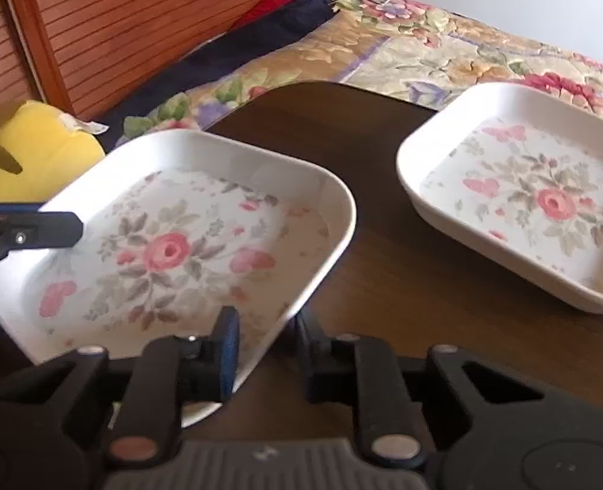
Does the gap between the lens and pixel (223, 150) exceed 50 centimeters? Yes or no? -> No.
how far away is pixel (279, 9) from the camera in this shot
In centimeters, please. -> Looks like 89.7 centimeters.
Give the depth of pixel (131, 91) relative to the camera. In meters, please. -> Pixel (131, 91) sits about 0.738 meters away.
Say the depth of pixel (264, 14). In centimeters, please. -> The camera is 89.2 centimeters from pixel (264, 14).
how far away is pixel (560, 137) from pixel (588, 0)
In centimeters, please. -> Estimated: 165.1 centimeters.
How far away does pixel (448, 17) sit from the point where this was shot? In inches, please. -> 40.9 inches from the camera.
